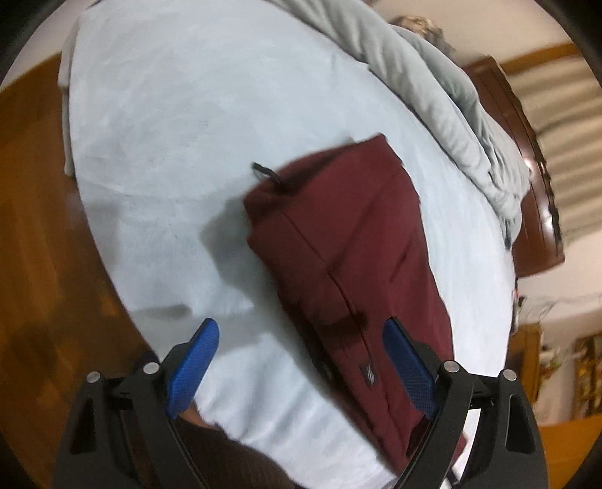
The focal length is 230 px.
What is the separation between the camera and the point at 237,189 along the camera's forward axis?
143 millimetres

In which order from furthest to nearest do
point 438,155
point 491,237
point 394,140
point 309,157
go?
point 491,237
point 438,155
point 394,140
point 309,157

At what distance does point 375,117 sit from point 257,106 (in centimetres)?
20.7

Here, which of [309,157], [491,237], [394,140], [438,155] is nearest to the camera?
[309,157]

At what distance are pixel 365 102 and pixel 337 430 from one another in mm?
394

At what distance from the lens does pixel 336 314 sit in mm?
128

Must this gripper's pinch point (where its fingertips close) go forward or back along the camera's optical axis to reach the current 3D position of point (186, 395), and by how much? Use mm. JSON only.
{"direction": "back", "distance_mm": 66}

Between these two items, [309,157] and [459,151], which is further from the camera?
[459,151]

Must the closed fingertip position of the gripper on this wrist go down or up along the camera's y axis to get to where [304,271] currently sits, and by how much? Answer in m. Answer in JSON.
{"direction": "up", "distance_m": 0.027}

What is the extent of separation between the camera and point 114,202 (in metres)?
0.100

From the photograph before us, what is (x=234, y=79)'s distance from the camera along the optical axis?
14.7 cm

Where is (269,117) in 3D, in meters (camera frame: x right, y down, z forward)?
(-0.024, -0.112, 0.163)

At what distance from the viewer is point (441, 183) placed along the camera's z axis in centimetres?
43.6

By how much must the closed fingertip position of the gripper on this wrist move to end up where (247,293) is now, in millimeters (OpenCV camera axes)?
(-31, -12, 8)

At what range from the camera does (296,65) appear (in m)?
0.196

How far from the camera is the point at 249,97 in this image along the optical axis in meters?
0.153

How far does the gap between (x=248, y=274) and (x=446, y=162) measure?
66.4 centimetres

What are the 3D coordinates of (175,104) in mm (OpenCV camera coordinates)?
(-85, -105, 118)

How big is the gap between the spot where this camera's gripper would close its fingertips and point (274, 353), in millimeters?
32

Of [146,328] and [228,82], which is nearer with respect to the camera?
[146,328]

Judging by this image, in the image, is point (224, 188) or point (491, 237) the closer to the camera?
point (224, 188)

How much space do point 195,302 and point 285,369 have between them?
0.071m

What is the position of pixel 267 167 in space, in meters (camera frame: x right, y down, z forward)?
(-0.023, -0.063, 0.155)

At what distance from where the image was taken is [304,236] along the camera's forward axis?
119 millimetres

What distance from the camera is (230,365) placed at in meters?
0.121

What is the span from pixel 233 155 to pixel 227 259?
0.231ft

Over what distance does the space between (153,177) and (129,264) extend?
0.052 m
